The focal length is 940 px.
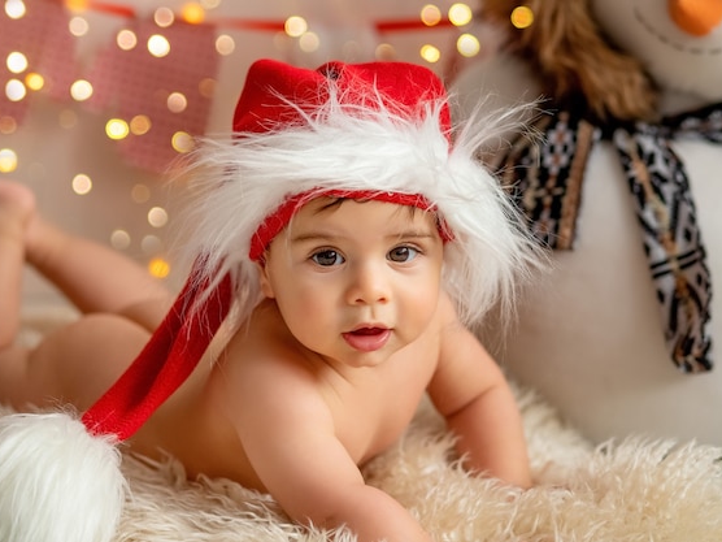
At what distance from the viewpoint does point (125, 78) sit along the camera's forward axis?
57.6 inches

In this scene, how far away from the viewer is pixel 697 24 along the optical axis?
3.21 ft

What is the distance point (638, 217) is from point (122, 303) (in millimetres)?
643

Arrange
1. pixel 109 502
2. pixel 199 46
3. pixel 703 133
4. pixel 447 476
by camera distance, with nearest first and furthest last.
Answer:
pixel 109 502
pixel 447 476
pixel 703 133
pixel 199 46

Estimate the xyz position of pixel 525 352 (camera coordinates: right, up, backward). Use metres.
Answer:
(0.19, -0.10, -1.10)

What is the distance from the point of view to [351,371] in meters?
0.86

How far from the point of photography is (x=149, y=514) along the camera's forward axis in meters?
0.79

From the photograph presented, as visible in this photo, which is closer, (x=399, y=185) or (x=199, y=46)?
(x=399, y=185)

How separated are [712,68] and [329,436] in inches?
23.0

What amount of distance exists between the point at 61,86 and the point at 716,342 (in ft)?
3.38

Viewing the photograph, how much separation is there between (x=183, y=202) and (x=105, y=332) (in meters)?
0.18

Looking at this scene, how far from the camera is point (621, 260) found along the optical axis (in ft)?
3.35

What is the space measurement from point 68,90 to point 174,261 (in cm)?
64

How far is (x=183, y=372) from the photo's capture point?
0.83 m

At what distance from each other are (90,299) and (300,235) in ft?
1.76

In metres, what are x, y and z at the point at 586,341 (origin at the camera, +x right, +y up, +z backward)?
(0.25, -0.08, -1.04)

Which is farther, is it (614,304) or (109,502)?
(614,304)

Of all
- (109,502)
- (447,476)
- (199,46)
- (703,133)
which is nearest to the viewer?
(109,502)

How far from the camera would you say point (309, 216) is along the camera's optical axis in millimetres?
766

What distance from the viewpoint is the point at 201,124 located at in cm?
149

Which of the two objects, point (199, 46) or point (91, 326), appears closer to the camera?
point (91, 326)

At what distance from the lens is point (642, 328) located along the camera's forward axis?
39.8 inches

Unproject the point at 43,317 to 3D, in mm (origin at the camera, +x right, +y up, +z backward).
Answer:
(-470, -69, -1377)
